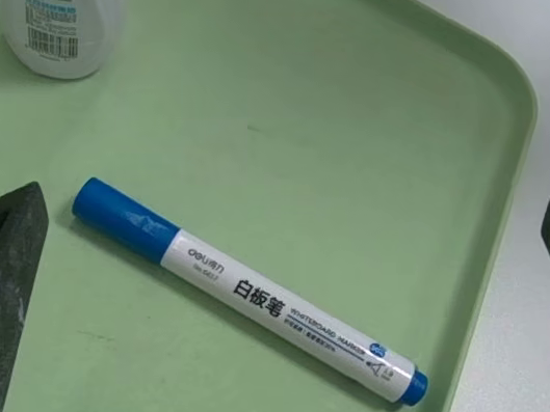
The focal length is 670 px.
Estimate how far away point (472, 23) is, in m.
0.356
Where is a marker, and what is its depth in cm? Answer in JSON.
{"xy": [106, 209], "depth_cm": 24.3}
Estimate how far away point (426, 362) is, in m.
0.262
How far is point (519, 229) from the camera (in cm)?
30.3
